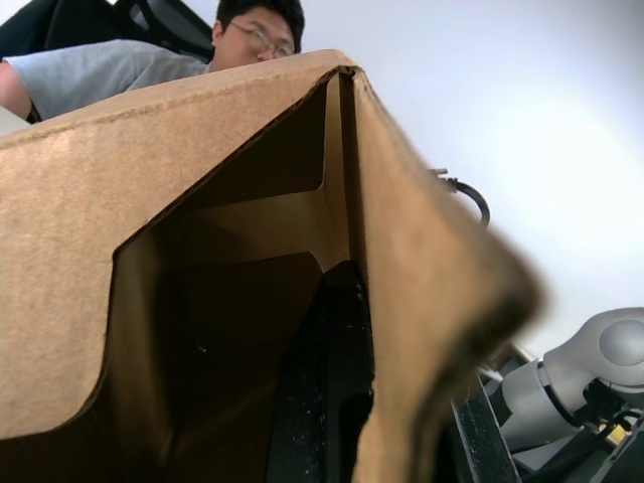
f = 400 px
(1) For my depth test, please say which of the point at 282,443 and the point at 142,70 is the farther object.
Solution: the point at 142,70
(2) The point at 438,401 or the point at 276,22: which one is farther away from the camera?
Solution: the point at 276,22
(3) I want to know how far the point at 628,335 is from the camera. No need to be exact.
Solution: 31 centimetres
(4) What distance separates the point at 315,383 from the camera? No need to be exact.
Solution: 6 centimetres
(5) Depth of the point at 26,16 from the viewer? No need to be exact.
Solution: 83 centimetres
